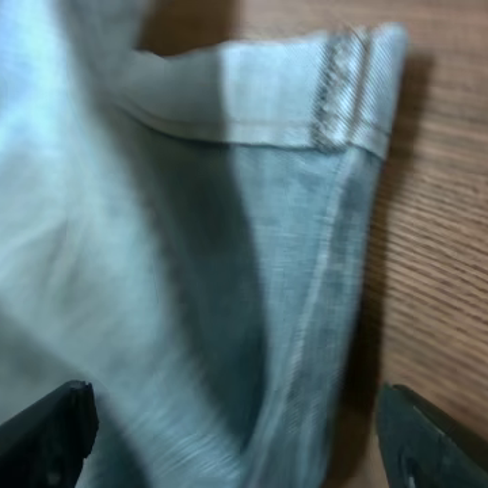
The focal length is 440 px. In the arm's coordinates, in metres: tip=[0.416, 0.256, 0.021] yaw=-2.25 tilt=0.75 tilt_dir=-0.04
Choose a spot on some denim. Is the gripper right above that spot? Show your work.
Denim: pixel (114, 235)
Where the gripper would land: (283, 385)
Gap right in the picture ≈ -0.052 m
Gap up in the picture ≈ 0.043 m
Picture right, in the arm's axes = (cos(yaw), sin(yaw)) = (cos(-2.25), sin(-2.25)) = (-0.628, -0.778)
Picture up, in the arm's axes = (-sin(yaw), cos(yaw)) = (0.778, -0.628)
Move = gap right · picture right + gap up · picture up = -0.052 · (-0.628, -0.778) + 0.043 · (0.778, -0.628) = (0.066, 0.013) m
New position = tip + move = (0.416, 0.256) + (0.066, 0.013) = (0.482, 0.269) m
Length of the move = √(0.066² + 0.013²) = 0.067 m
Lined up (within 0.02 m)? 0.067 ≥ 0.02, so no
